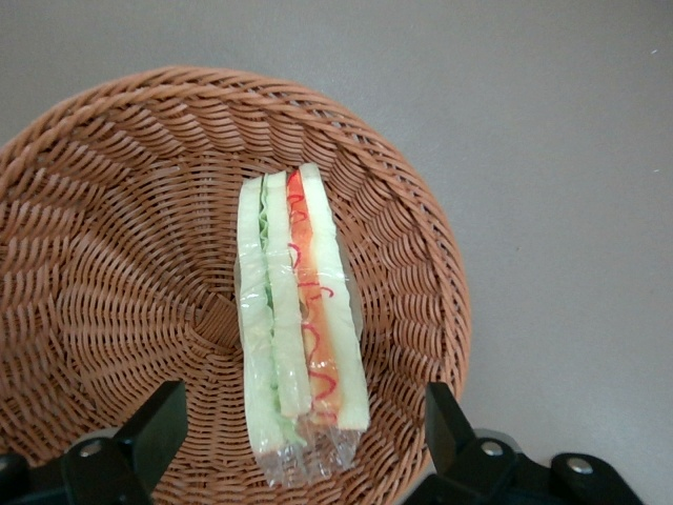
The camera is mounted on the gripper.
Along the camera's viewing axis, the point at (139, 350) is 26.8cm out.
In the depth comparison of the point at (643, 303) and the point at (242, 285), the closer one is the point at (242, 285).
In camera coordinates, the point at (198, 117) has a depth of 22.6cm.
